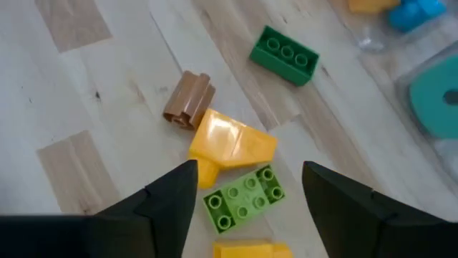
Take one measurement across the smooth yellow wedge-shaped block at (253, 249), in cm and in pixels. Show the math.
True size ≈ 5.7 cm
Edges: (213, 249), (288, 249)
Size in the image = 288 - 213 = 75 px
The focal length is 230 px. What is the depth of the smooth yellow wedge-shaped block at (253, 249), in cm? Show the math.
Distance from the camera = focal length × true size / size in the image = 230 × 5.7 / 75 = 17.5 cm
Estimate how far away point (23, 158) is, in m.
0.174
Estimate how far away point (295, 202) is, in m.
0.212
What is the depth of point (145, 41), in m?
0.222
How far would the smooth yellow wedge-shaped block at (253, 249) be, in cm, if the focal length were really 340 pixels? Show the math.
Distance from the camera = focal length × true size / size in the image = 340 × 5.7 / 75 = 25.8 cm
